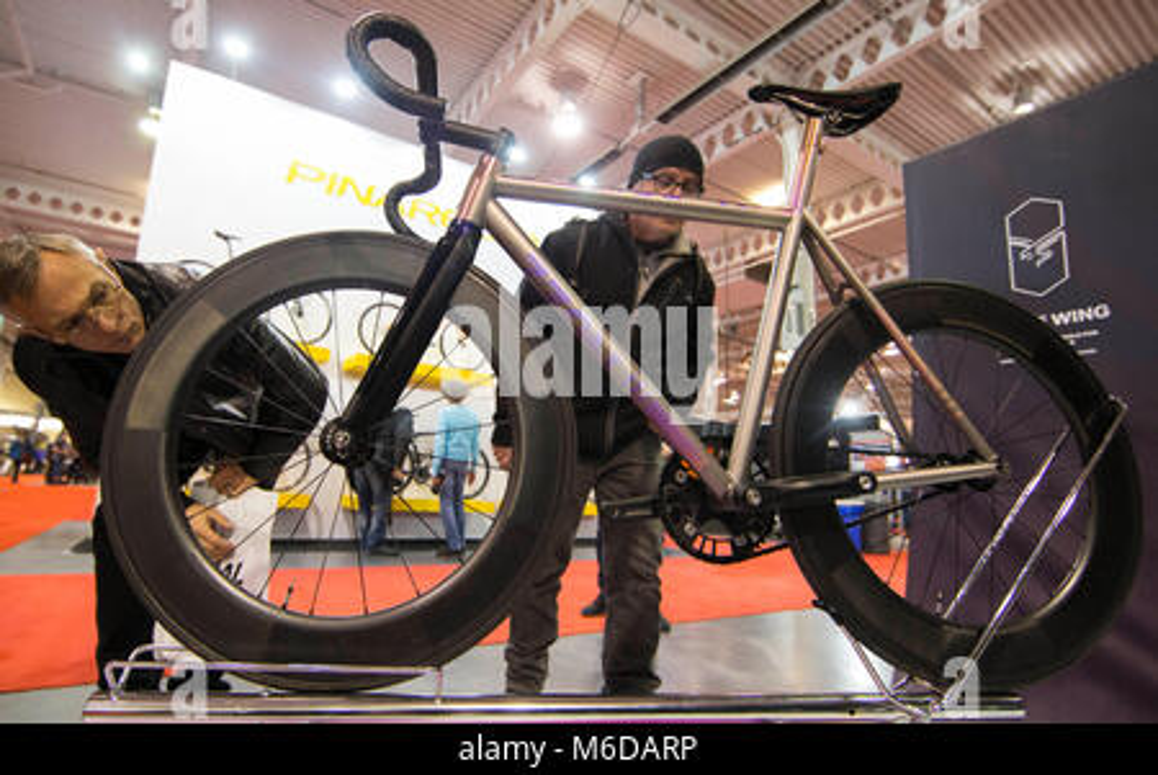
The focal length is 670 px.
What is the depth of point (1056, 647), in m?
1.044
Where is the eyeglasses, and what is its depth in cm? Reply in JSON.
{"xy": [83, 315], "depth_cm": 110.6}
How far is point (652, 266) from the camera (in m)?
1.550
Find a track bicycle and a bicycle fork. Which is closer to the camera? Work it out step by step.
Track bicycle: at (721, 493), depth ≈ 103.4 cm
Bicycle fork: at (410, 328), depth ≈ 93.1 cm
Depths: 93.1 < 103.4
Closer to the camera: bicycle fork
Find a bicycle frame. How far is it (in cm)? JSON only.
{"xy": [611, 351], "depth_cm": 103.8}
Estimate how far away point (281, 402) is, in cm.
130.9
